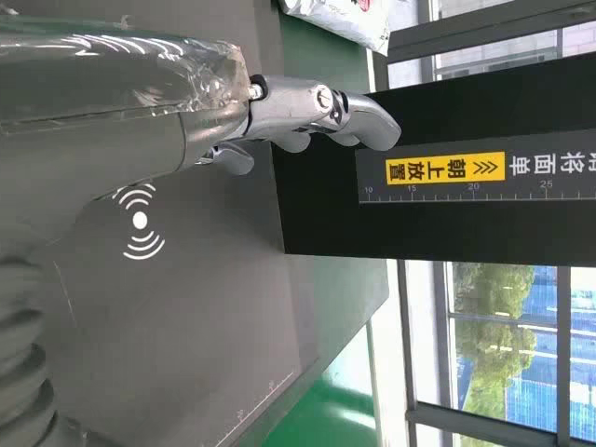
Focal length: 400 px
Pixel (534, 89): more than 20 cm from the lens or not?
Yes
Give me the range from the camera to pixel (349, 153). Answer in a sentence.
It's about 37.5 cm away.
Depth reading at pixel (500, 88)? Tell me briefly.
30.1 cm or so.
Which has more distance from the camera: pixel (387, 163) or pixel (562, 114)? Answer in a sentence.
Pixel (387, 163) is the more distant one.
Estimate the real-world distance between pixel (500, 88) and pixel (534, 89). Tell me briefly.
Estimated: 2.2 cm.
Checking: how far is pixel (436, 209) from my camera right now? Answer in a sentence.
Pixel (436, 209) sits about 34.5 cm away.
Please report the distance between the lens and pixel (460, 224). Tell me briefly.
About 33.7 cm.
Determine the distance from pixel (460, 224) to pixel (436, 209). Tell me briefly.
Close to 2.4 cm.
